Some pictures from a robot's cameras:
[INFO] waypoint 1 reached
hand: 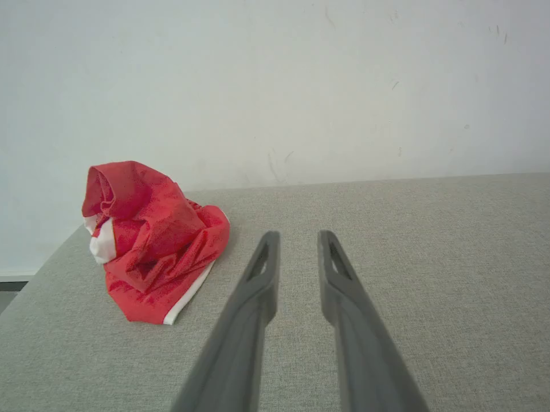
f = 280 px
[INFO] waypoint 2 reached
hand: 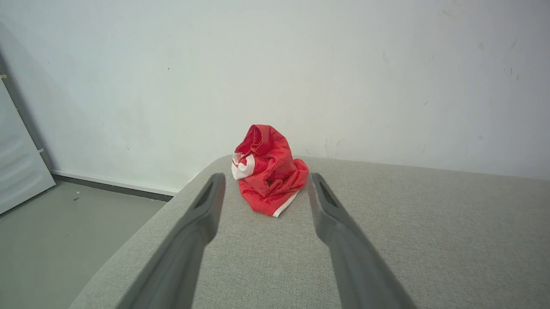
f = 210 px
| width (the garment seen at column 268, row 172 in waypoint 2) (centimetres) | 13.9 |
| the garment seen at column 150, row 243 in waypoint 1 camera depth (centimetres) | 24.4 |
